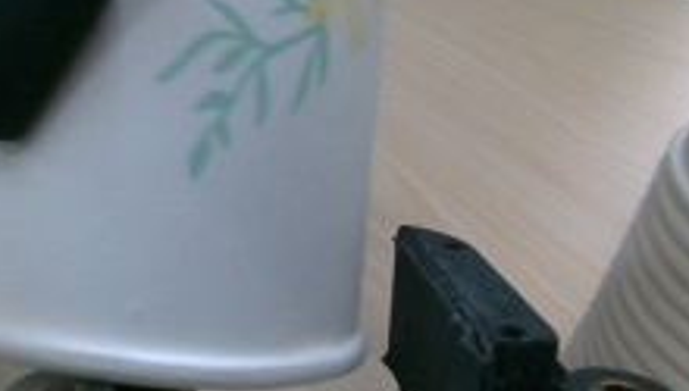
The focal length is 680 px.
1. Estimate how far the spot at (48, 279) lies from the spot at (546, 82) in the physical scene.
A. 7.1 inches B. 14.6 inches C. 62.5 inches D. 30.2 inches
B
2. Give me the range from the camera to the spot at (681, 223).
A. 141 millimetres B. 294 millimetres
A
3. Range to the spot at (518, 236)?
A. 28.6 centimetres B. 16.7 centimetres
A
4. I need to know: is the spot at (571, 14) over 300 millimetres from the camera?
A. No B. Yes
B
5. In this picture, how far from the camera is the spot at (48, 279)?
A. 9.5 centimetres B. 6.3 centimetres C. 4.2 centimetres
B
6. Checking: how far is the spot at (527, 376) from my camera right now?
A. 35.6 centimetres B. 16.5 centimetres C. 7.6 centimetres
C
